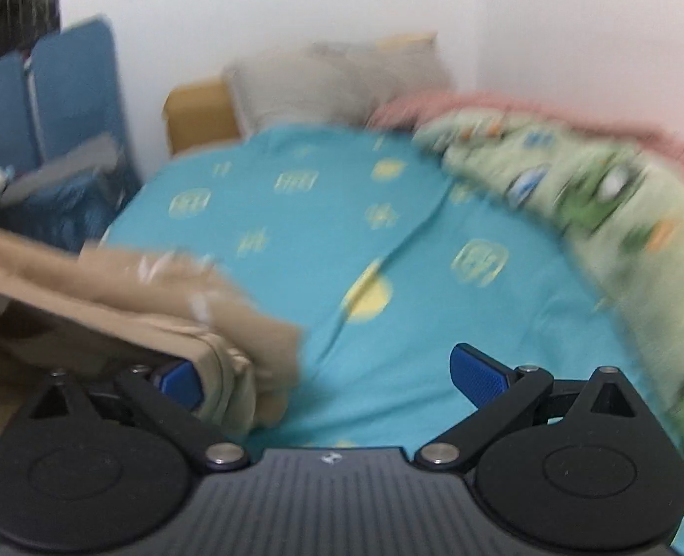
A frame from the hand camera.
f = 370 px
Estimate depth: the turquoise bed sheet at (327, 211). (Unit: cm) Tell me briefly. Roughly 56.3 centimetres from the viewpoint.
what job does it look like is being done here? handling fabric on a bed, maybe tidying or folding it
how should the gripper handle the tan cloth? pinch a fold of it gently and lift slowly so it doesn't snag or drag other things along.
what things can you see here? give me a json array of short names ["bed", "patterned sheet", "pillow", "tan cloth", "green cartoon-print fabric", "pink fabric", "blue seat", "gripper"]
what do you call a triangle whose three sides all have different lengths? it's called a scalene triangle.
